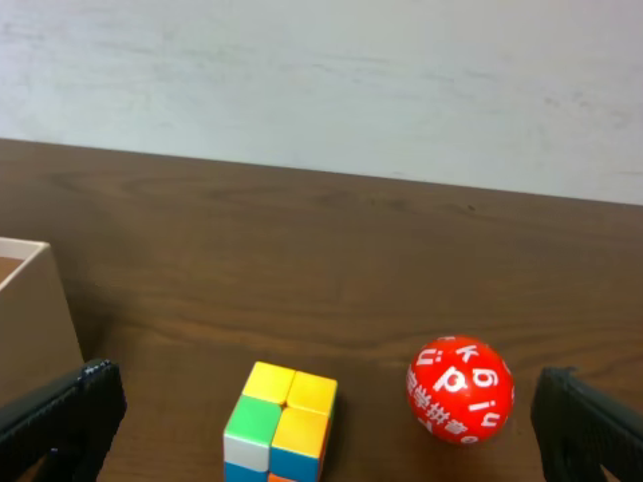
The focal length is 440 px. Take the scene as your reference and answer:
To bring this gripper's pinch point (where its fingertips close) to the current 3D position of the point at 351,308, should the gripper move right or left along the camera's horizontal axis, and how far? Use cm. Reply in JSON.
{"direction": "right", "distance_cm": 2.6}

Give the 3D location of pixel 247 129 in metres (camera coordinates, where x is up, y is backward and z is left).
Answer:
(0.152, -0.589, 0.101)

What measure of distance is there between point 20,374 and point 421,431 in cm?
23.4

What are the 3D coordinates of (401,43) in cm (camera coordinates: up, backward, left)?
(24.0, -52.4, -9.7)

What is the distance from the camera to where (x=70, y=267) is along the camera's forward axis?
0.38 metres

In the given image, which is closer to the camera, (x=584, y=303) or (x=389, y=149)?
(x=584, y=303)

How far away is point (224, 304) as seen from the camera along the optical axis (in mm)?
362

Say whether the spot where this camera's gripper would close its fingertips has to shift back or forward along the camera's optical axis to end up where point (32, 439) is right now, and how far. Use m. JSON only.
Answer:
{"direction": "back", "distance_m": 0.026}

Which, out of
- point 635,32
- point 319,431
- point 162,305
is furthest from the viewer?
point 635,32

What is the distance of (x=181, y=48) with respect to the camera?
0.54 metres

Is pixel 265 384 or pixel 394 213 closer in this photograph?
pixel 265 384

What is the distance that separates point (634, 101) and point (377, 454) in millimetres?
555

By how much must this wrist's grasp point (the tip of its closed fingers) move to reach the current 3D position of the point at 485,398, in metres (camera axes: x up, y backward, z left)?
(-0.053, -0.145, -0.091)

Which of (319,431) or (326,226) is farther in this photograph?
(326,226)

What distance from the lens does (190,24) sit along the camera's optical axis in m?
0.52

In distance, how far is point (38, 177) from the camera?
0.52 meters

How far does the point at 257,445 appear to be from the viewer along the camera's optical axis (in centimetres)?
20.9

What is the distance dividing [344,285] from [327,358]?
91mm

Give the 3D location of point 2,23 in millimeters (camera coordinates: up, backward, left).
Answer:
(270, -532, 396)

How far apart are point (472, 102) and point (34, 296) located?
0.52 metres

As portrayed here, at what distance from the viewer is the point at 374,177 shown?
612 millimetres

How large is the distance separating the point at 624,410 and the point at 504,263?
411 millimetres

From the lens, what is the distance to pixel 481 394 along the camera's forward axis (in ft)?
0.79

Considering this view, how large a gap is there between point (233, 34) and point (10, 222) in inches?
12.83

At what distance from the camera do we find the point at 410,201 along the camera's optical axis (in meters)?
0.56

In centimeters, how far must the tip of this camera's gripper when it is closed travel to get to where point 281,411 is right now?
14.1

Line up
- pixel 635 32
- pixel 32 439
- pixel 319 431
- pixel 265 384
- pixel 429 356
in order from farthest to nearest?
pixel 635 32
pixel 429 356
pixel 265 384
pixel 319 431
pixel 32 439
